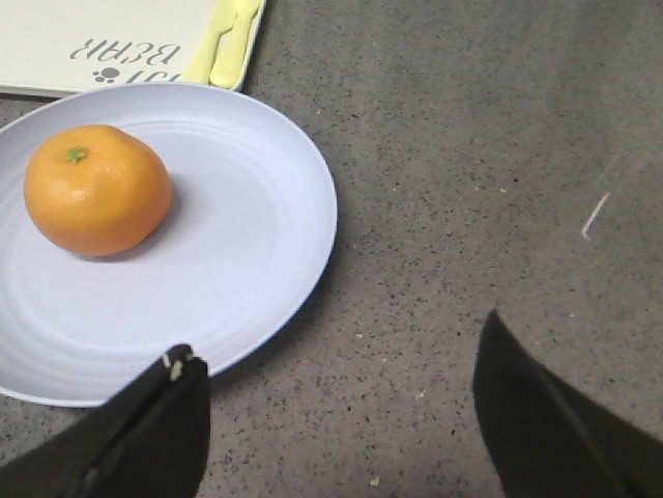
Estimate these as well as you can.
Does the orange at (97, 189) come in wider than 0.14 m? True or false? false
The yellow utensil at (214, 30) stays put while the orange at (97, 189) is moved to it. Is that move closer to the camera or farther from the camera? farther
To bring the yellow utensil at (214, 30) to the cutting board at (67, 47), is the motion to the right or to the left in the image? left
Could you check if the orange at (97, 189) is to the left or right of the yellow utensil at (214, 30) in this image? left
